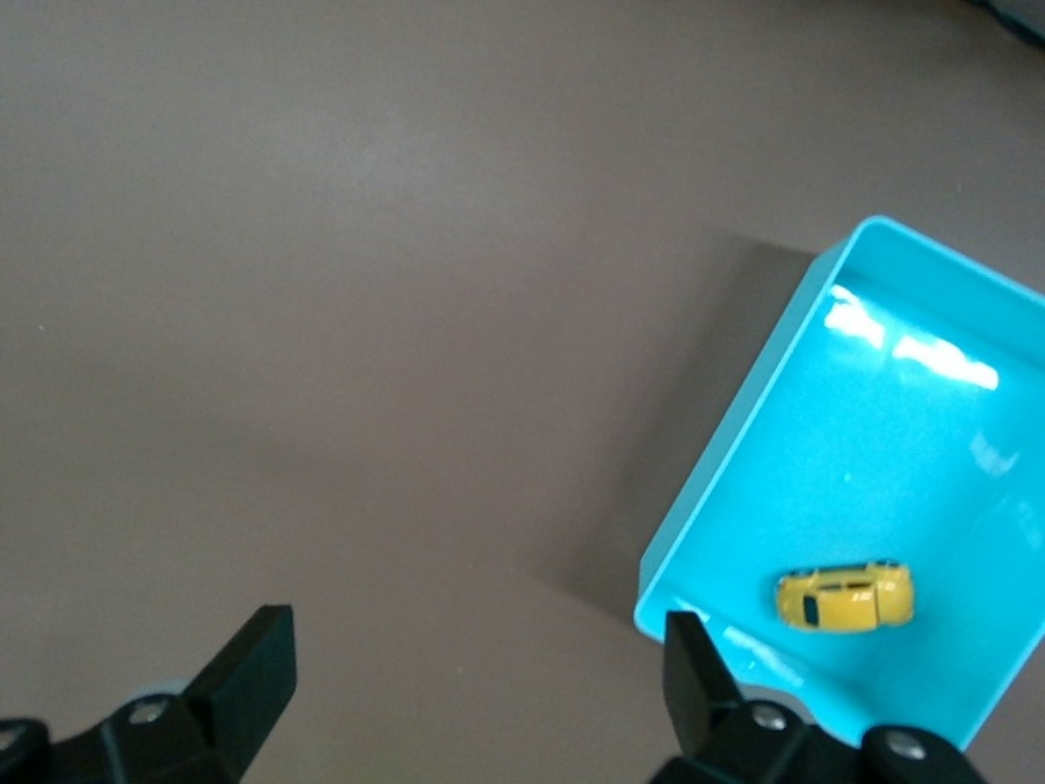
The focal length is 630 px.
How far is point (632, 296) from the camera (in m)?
0.52
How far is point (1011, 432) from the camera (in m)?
0.49
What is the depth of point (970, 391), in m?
0.50
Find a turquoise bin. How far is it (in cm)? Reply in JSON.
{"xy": [879, 433], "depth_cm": 50.7}
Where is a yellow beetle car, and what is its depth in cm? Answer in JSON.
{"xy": [861, 596], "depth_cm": 48.5}
